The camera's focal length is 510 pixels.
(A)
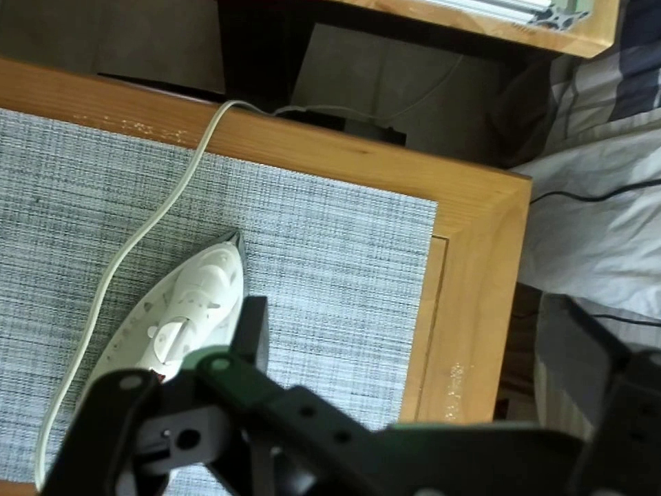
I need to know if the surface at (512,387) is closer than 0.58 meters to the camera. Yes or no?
no
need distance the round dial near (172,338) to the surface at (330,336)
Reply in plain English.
approx 0.187 meters
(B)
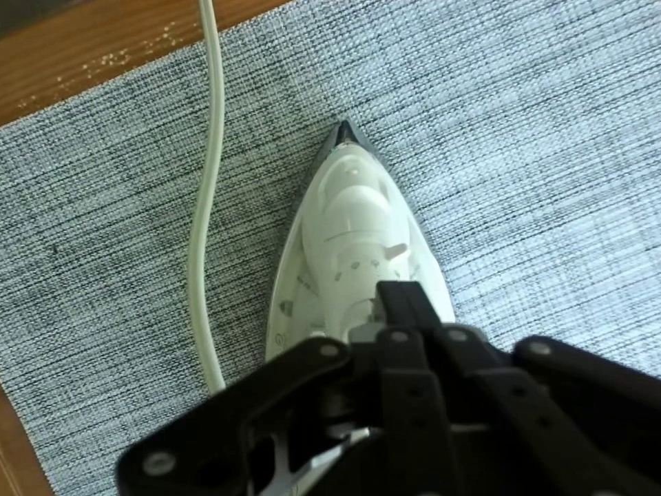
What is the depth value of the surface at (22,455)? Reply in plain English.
Its depth is about 0.316 meters.
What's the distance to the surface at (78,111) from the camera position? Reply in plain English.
Roughly 0.288 meters.
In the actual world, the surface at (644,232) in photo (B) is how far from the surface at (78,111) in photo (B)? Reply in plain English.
I'd say 0.339 meters.
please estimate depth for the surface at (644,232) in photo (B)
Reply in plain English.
Estimated at 0.306 meters.
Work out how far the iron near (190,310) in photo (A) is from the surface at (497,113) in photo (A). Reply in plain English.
Around 1.045 meters, point to point.
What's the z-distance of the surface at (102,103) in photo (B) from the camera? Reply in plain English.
Roughly 0.288 meters.
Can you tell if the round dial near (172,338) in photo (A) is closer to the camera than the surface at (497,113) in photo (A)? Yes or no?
yes
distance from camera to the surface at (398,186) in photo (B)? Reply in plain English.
I'd say 0.299 meters.
